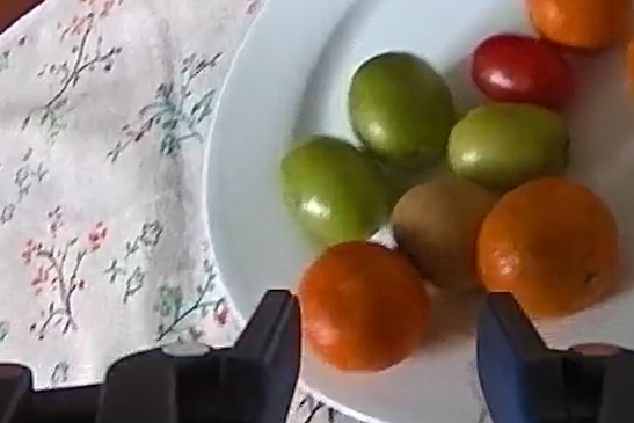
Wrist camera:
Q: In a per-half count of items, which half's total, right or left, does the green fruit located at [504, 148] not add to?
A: left
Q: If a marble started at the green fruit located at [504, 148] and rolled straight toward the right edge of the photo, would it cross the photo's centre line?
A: no
